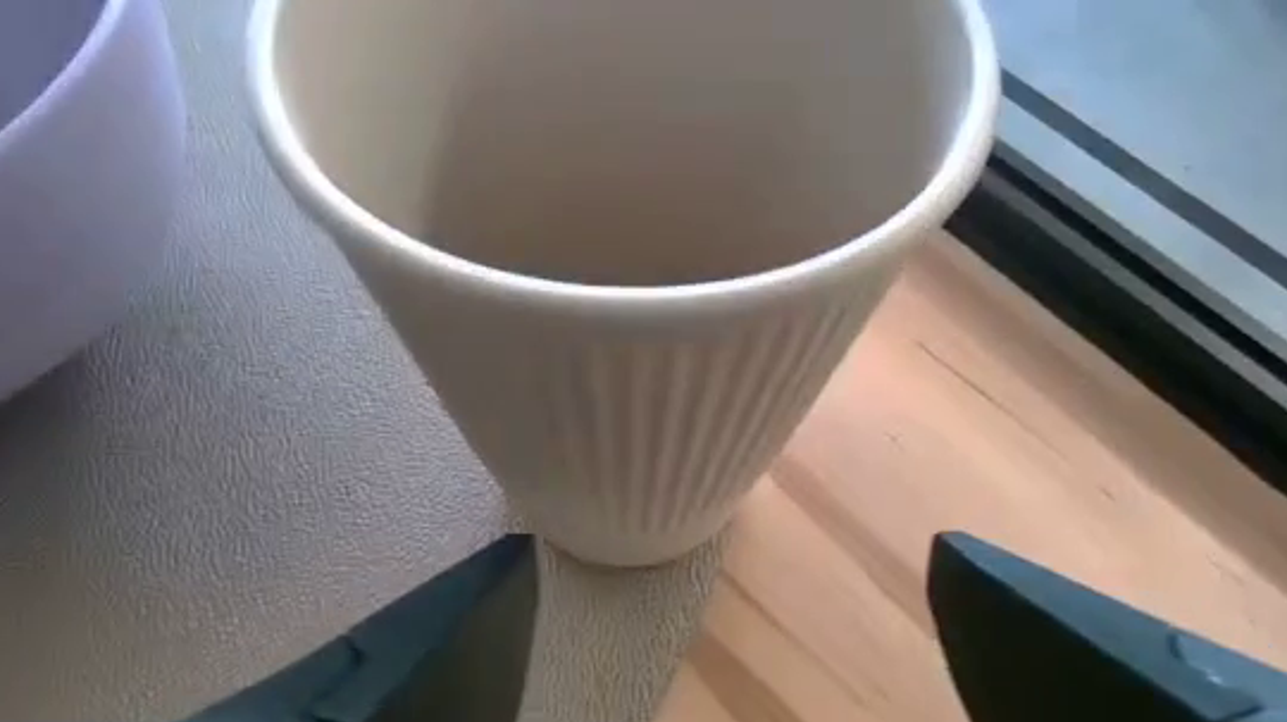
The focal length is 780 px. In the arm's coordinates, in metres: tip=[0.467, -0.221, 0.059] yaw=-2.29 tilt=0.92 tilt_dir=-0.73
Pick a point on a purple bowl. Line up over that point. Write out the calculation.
Purple bowl: pixel (29, 234)
Spot straight below the gripper: (745, 562)
Error right in the image ≈ -0.116 m
Error up in the image ≈ 0.052 m
Image right, in the arm's axes = (cos(yaw), sin(yaw)) = (cos(-2.29), sin(-2.29)) = (-0.659, -0.752)
Image up, in the arm's axes = (-sin(yaw), cos(yaw)) = (0.752, -0.659)
Move = error right × image right + error up × image up = -0.116 × (-0.659, -0.752) + 0.052 × (0.752, -0.659) = (0.116, 0.053) m
New position = tip + move = (0.467, -0.221) + (0.116, 0.053) = (0.583, -0.168) m
Distance to move = √(0.116² + 0.053²) = 0.128 m
Lined up already (within 0.02 m)? 0.128 ≥ 0.02, so no
